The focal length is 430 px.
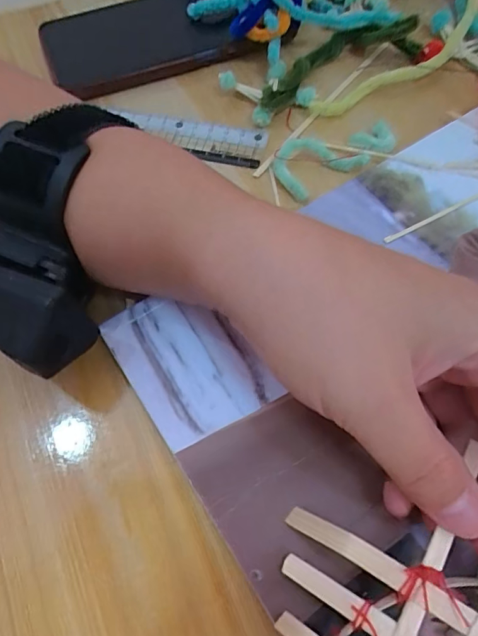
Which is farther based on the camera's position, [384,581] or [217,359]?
[217,359]

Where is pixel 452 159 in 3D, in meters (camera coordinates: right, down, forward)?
(0.118, -0.088, 0.239)

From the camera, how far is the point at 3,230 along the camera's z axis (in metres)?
0.173

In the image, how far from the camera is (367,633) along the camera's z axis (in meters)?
0.130

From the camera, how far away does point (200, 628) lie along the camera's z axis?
0.509 feet

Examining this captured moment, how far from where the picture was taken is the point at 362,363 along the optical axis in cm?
12.4

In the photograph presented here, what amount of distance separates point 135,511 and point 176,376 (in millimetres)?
55

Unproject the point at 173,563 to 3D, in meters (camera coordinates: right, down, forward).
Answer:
(-0.025, 0.092, 0.163)

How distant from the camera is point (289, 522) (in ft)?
0.533

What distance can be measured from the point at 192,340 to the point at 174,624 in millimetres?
108

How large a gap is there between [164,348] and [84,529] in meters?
0.078

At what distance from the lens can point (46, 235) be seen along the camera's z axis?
0.167 meters

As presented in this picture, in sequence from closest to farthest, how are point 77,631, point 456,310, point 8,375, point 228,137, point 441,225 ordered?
point 456,310 < point 77,631 < point 8,375 < point 441,225 < point 228,137

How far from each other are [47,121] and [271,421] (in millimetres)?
144

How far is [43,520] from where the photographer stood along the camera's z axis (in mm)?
170

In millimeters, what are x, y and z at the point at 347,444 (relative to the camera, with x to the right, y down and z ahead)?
(43, 51, 173)

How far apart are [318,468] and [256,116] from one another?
0.666 ft

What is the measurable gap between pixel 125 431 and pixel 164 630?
7.3cm

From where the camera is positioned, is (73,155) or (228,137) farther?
(228,137)

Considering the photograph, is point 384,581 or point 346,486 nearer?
point 384,581

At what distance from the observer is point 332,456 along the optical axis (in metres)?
0.172

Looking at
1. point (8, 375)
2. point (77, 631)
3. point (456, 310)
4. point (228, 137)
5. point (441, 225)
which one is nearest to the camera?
point (456, 310)

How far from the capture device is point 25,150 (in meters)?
0.155
